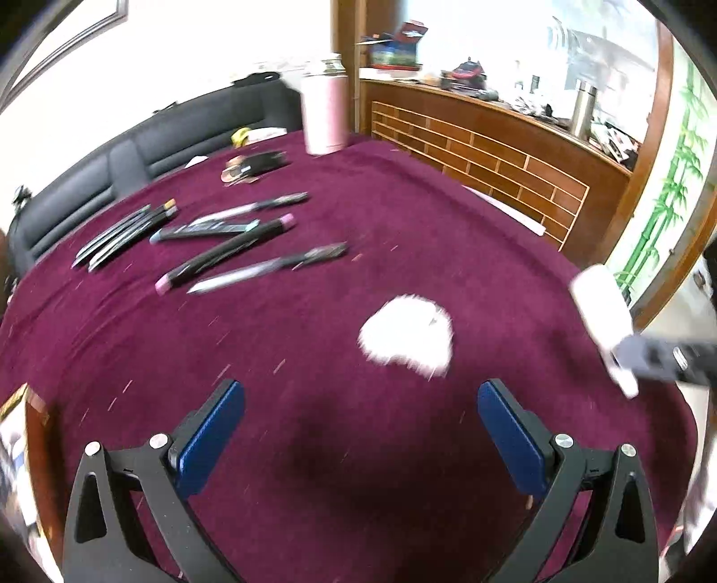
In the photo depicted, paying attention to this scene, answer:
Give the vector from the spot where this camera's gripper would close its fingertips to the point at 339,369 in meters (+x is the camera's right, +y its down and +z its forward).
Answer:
(-0.012, 0.006, 0.036)

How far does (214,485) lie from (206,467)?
0.077m

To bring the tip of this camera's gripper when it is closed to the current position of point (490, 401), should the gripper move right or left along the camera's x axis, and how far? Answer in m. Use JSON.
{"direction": "right", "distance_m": 0.051}

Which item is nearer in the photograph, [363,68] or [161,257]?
[161,257]

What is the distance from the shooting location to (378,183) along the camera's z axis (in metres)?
0.317

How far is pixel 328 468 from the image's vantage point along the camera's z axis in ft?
0.418

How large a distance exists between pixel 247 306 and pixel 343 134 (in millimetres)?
339

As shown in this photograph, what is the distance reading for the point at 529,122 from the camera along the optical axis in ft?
1.683

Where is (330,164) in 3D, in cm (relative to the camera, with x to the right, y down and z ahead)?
(-4.1, -19.8, 35.5)

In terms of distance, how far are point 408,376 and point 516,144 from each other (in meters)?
0.771

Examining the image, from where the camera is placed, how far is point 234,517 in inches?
4.10

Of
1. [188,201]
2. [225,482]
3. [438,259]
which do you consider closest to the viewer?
[225,482]

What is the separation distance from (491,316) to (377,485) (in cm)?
14.2

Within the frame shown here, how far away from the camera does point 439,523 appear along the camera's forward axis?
0.105m

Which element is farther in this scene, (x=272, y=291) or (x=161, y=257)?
(x=161, y=257)

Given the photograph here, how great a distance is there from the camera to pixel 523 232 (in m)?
0.256

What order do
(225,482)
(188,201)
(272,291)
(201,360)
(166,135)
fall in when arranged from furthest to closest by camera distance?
1. (166,135)
2. (188,201)
3. (272,291)
4. (201,360)
5. (225,482)

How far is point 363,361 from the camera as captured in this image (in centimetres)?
17.0

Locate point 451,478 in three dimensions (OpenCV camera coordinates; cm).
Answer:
(5.0, 9.5, 12.2)

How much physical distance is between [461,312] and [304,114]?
0.380 meters

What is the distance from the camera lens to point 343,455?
0.132m

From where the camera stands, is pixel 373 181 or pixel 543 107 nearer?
pixel 373 181

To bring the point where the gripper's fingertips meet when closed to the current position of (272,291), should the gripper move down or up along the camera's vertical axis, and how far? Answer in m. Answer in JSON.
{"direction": "up", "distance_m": 0.044}

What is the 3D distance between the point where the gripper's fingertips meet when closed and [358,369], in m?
0.036

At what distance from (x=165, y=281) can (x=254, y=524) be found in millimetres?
206

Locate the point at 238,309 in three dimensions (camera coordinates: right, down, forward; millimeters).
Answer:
(-92, 4, 196)

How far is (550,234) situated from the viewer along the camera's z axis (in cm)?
66.3
